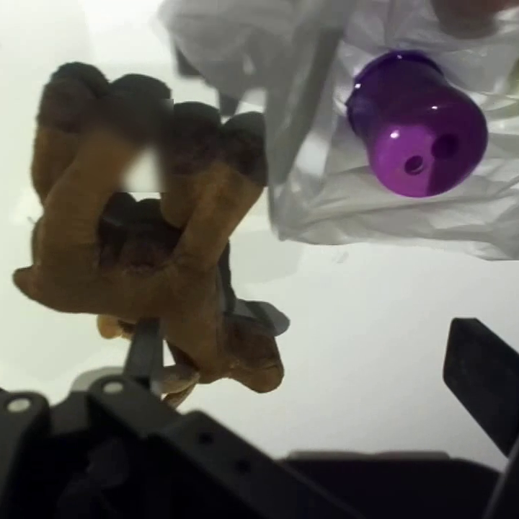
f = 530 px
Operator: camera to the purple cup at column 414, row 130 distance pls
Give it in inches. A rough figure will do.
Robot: It's about 8 in away.
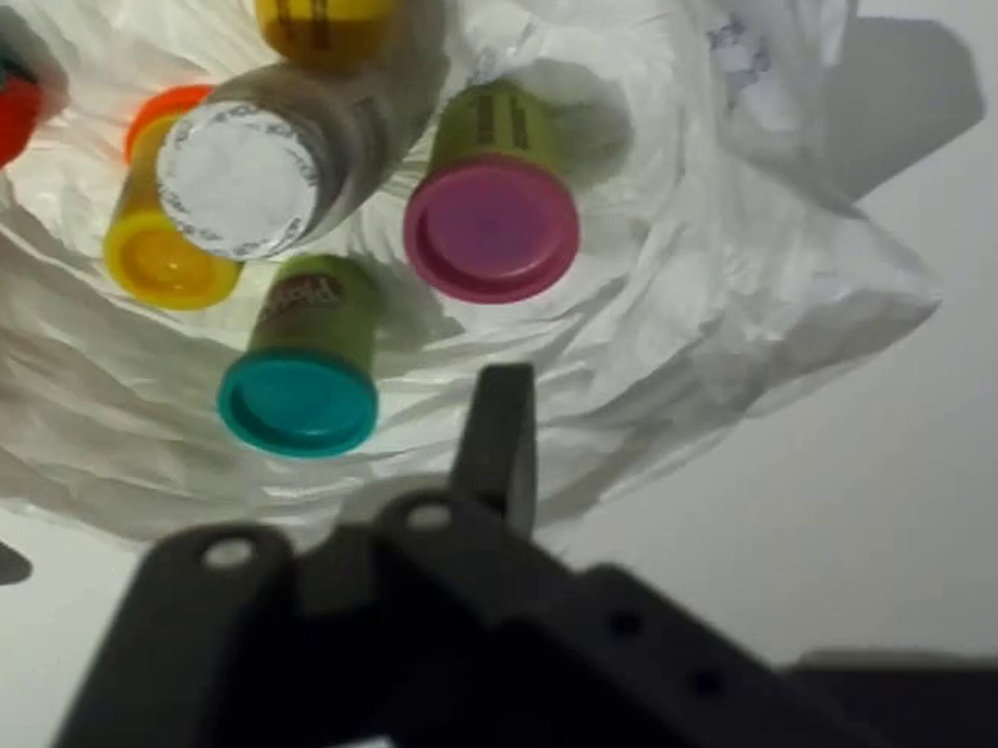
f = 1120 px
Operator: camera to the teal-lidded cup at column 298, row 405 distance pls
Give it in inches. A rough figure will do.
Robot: It's about 14 in away.
